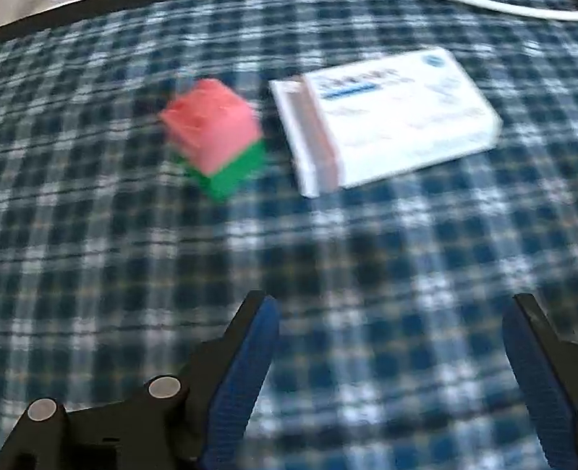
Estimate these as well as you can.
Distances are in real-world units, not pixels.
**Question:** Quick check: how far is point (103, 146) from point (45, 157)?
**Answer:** 4.2 centimetres

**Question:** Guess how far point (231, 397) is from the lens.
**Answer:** 8.9 centimetres

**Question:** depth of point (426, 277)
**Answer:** 17.7 centimetres

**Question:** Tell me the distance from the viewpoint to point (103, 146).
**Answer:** 23.2 centimetres

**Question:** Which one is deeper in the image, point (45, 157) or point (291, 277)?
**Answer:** point (45, 157)

